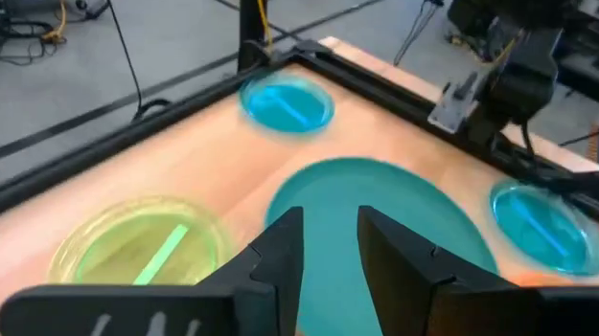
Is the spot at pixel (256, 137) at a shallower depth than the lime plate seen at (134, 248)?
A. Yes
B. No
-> B. No
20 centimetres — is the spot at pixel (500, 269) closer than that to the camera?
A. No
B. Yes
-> A. No
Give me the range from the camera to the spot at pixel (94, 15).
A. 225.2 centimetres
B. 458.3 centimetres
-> A. 225.2 centimetres
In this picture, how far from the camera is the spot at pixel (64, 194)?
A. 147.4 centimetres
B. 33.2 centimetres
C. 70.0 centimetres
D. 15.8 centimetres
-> B. 33.2 centimetres
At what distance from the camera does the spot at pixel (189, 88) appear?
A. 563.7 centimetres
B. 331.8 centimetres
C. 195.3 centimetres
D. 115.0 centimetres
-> C. 195.3 centimetres
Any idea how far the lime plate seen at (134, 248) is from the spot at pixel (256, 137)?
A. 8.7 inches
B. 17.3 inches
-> A. 8.7 inches
